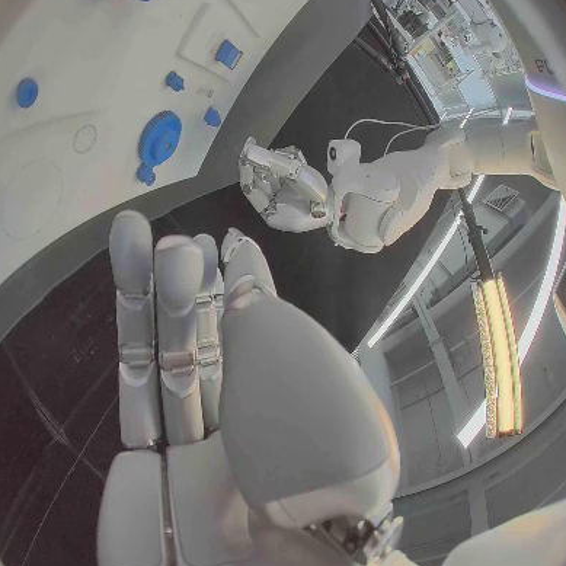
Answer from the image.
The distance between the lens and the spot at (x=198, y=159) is 33.9 centimeters.
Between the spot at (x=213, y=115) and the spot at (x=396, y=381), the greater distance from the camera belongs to the spot at (x=396, y=381).
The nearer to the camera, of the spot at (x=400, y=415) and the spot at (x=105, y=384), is the spot at (x=105, y=384).
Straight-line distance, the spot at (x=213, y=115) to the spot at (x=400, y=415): 283.4 centimeters.
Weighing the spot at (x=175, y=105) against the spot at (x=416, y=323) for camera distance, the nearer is the spot at (x=175, y=105).
